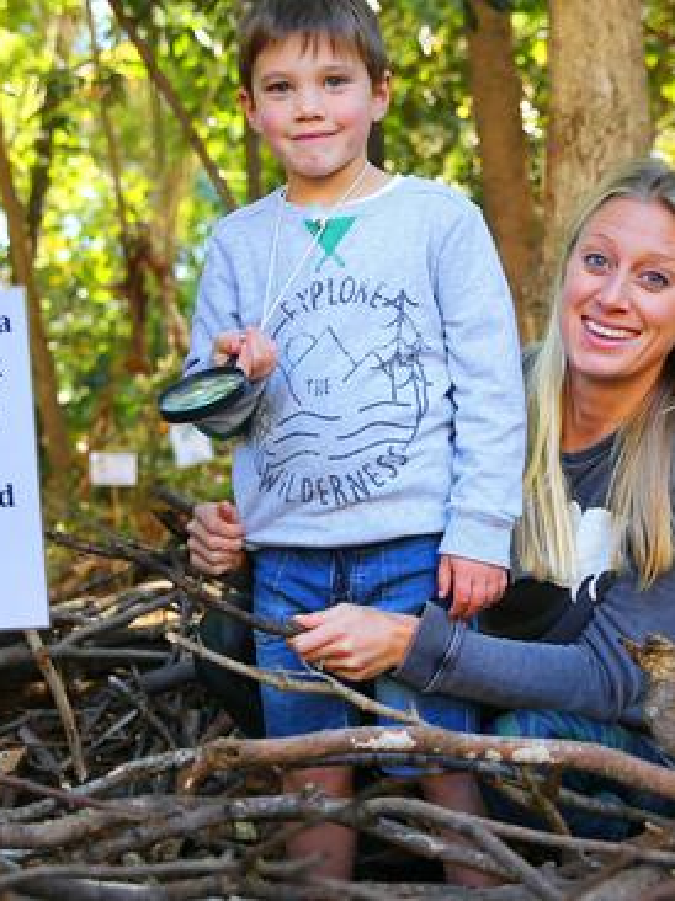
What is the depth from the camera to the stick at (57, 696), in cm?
325.4
